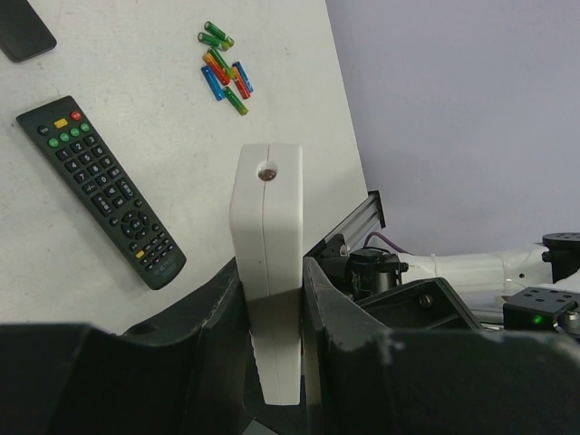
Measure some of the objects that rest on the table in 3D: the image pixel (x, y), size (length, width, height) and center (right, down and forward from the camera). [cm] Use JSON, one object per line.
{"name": "black remote control", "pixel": [60, 129], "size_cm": [18.0, 4.6, 2.5], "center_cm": [-16.1, -1.5, 31.8]}

